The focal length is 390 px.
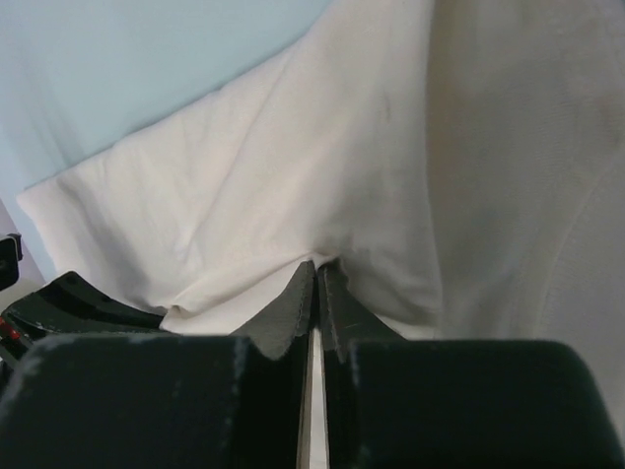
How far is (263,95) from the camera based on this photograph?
0.16 metres

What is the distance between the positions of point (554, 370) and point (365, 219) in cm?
11.5

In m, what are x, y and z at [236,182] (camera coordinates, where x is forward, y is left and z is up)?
(0.187, 0.037, 0.025)

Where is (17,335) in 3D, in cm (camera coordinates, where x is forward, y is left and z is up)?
(28.5, 22.2, -7.6)

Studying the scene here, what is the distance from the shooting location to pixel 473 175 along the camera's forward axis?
0.402ft

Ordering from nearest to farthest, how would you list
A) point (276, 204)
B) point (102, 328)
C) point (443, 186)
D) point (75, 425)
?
point (75, 425)
point (443, 186)
point (276, 204)
point (102, 328)

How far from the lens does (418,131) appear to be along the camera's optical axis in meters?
0.13

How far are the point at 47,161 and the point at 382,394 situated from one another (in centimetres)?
45.7

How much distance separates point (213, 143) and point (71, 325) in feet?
0.65

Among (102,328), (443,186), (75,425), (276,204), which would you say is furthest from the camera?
(102,328)

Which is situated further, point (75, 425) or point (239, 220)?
point (239, 220)

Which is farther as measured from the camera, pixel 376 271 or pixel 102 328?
pixel 102 328

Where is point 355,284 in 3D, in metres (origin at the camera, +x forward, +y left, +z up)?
(0.149, -0.016, -0.019)

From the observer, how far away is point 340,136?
0.462 ft

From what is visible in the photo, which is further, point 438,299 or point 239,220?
point 239,220

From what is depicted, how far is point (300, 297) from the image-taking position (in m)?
0.11

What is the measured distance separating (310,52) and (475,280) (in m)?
0.10

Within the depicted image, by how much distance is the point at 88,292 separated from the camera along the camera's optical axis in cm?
31.5

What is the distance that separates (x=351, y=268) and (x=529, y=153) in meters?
0.07

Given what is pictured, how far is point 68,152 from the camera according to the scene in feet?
1.10

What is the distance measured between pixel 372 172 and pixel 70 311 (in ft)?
0.90

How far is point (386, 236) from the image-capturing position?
14.2cm

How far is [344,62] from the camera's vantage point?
13.0cm
